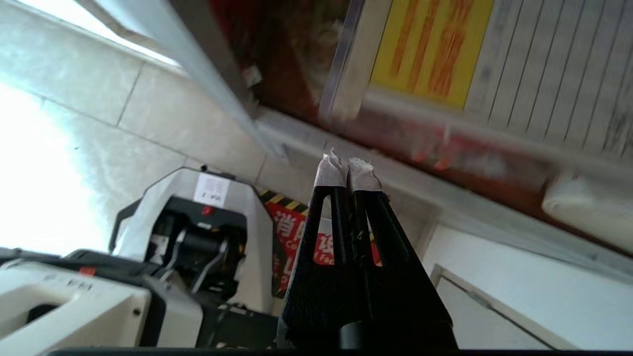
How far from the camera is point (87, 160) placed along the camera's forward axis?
51.08 inches

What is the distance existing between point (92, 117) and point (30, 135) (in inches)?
10.32

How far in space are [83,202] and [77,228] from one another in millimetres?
114

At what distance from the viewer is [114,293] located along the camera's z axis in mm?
422

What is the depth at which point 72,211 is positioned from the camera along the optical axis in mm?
1311

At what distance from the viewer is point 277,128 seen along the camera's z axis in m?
0.383

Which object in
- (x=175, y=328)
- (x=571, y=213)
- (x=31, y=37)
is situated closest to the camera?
(x=571, y=213)

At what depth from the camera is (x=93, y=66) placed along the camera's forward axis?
1.283 m

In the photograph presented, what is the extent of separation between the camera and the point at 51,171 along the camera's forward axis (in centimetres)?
129.6

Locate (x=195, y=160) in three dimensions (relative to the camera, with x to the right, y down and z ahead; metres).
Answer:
(-0.497, -0.077, 1.307)

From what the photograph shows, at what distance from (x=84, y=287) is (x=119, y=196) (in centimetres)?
102.8

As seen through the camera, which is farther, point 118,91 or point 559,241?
point 118,91

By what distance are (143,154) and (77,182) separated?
0.295 meters

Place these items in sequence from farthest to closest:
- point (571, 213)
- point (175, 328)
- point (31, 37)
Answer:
point (31, 37) > point (175, 328) > point (571, 213)

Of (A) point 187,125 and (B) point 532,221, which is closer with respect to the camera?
(B) point 532,221

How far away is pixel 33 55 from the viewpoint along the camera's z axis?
1277 millimetres

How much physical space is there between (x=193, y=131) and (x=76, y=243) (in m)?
0.677

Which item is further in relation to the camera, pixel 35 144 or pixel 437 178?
pixel 35 144

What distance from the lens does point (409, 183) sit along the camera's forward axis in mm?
381

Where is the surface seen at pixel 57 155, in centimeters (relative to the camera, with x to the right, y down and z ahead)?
(-105.6, -9.9, 129.4)

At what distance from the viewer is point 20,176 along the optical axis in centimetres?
129.7

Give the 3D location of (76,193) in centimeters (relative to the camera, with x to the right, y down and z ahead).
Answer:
(-98.7, 5.4, 130.5)

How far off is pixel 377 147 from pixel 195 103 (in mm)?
1115
